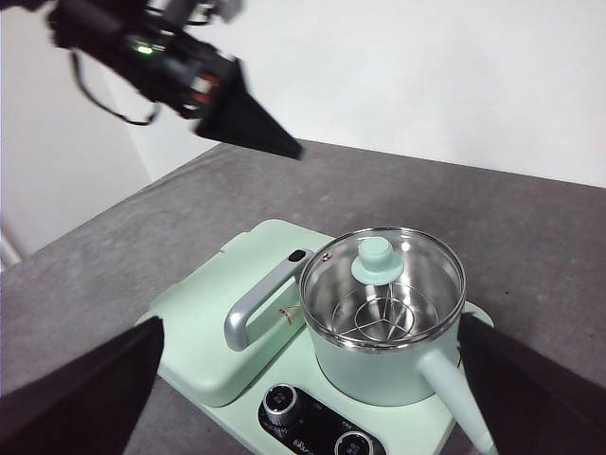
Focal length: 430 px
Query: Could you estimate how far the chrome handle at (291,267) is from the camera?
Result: 47.9 cm
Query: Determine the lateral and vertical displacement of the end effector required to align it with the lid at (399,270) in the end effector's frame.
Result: right 8.1 cm, then down 10.9 cm
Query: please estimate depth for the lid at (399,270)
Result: 39.4 cm
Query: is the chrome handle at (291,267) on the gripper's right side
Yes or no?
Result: no
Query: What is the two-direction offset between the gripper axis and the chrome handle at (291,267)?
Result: left 2.2 cm, then down 14.5 cm
